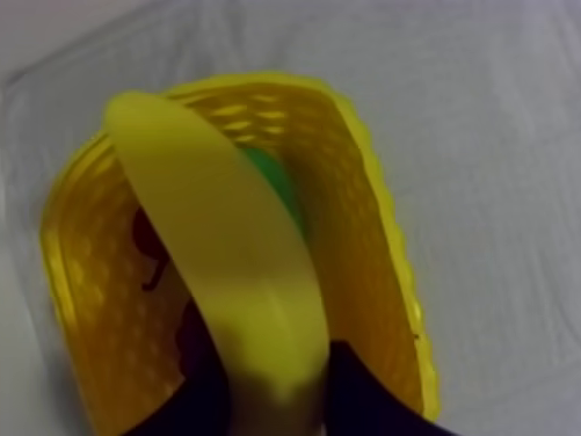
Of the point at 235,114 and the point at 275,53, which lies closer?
the point at 235,114

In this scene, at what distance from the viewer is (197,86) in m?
0.234

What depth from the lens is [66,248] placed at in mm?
246

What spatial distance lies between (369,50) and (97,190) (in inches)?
8.80

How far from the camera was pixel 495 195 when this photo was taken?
1.008 feet

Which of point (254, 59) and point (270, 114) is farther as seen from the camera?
point (254, 59)

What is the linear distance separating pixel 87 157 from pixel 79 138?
0.157 metres

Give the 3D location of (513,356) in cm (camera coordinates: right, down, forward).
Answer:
(17.2, 10.5, 30.2)

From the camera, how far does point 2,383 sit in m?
0.315

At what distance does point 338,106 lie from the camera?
0.727 feet

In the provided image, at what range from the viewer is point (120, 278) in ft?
0.901

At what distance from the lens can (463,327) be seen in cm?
31.1

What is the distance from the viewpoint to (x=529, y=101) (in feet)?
0.990

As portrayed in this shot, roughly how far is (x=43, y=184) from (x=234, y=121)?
0.245 m

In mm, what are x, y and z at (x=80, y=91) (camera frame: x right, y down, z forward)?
(-197, -121, 380)

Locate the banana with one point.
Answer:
[224,267]

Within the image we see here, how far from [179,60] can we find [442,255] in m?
0.265

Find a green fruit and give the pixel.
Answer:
(277, 183)
